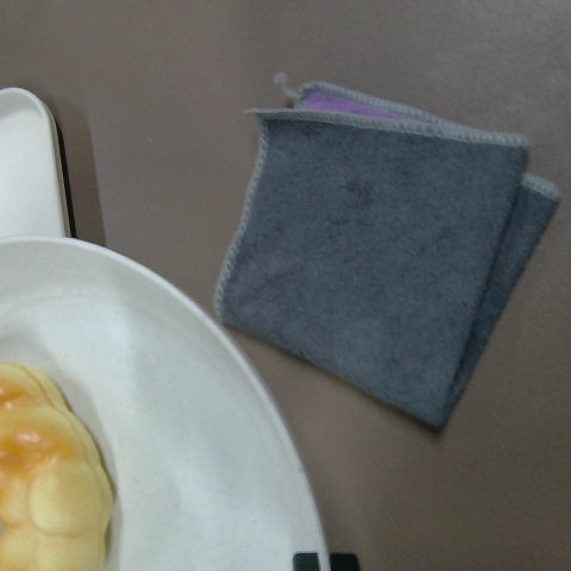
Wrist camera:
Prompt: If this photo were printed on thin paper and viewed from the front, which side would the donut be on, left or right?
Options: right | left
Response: left

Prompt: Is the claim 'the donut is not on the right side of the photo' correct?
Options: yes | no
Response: yes

